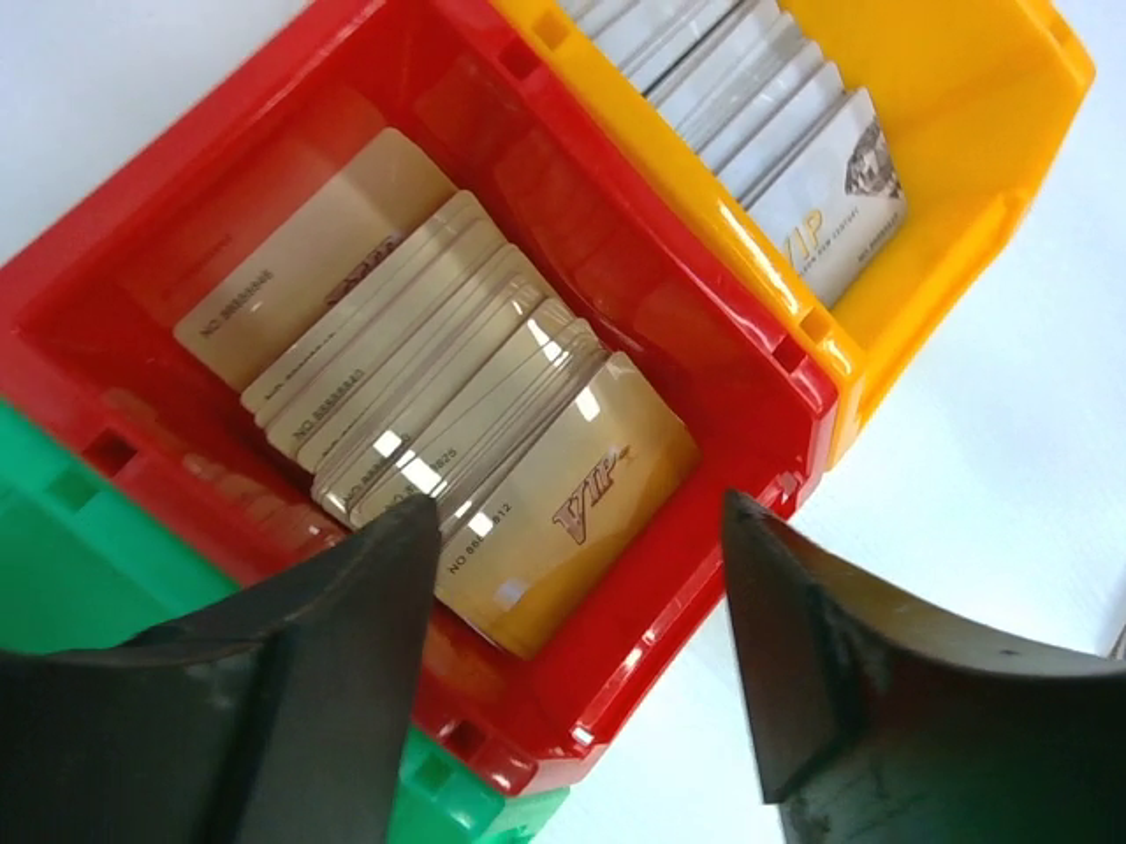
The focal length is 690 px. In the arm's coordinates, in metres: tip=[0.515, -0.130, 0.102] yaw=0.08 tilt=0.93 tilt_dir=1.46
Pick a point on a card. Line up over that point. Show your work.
Card: pixel (389, 189)
Spot straight below the gripper: (530, 492)
Offset right in the image ≈ -0.042 m
Offset up in the image ≈ 0.090 m
Image right, in the arm's axes = (cos(yaw), sin(yaw)) = (cos(0.08), sin(0.08)) = (0.997, 0.080)
Image up, in the arm's axes = (-sin(yaw), cos(yaw)) = (-0.080, 0.997)
Move = offset right × image right + offset up × image up = -0.042 × (0.997, 0.080) + 0.090 × (-0.080, 0.997) = (-0.049, 0.086) m
Goal = tip + move = (0.515, -0.130) + (-0.049, 0.086) = (0.466, -0.044) m
Length of the move = √((-0.049)² + 0.086²) = 0.099 m
Already lined up (within 0.02 m)? 0.099 ≥ 0.02, so no
